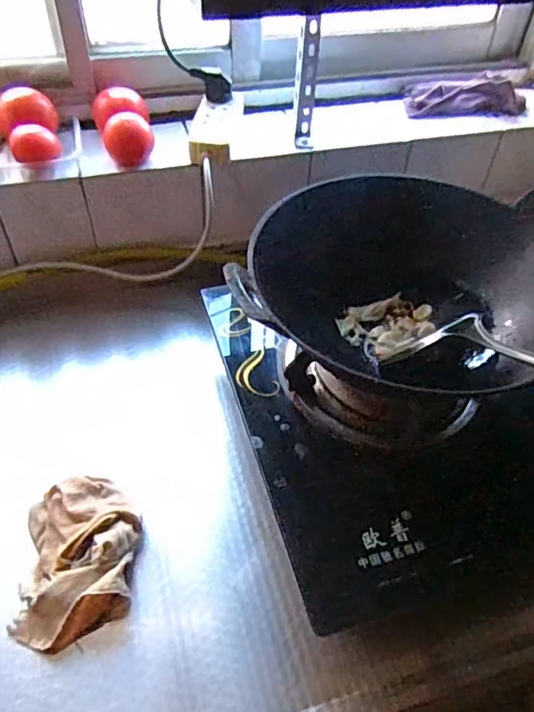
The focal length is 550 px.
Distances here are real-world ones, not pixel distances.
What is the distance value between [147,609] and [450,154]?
27.71 inches

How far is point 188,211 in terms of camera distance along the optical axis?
0.732 meters

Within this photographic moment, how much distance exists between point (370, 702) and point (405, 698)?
3.1 centimetres

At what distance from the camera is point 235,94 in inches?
29.51

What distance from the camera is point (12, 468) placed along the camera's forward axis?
78.0 centimetres

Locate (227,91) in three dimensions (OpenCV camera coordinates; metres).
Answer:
(-0.053, -0.352, 0.732)

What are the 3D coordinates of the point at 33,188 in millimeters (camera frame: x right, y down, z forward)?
(-284, -204, 670)

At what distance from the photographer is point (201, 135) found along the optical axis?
2.274 ft

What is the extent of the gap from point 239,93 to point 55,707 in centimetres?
72.4

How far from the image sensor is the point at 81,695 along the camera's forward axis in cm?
44.5

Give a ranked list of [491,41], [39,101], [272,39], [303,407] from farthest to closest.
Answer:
[491,41]
[272,39]
[39,101]
[303,407]

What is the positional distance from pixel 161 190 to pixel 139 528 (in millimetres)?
424

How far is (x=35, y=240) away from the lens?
710 mm

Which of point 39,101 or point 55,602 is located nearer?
point 55,602

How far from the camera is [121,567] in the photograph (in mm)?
485

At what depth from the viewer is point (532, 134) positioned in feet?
2.802

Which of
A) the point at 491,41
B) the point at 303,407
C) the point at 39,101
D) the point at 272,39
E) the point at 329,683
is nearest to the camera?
the point at 329,683

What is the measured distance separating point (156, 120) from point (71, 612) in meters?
0.625

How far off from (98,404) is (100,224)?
38.1cm

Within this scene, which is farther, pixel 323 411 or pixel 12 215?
pixel 12 215

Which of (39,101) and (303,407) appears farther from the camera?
(39,101)

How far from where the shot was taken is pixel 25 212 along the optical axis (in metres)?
0.684

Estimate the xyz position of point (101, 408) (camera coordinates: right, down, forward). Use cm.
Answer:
(-29.7, 9.4, 98.5)
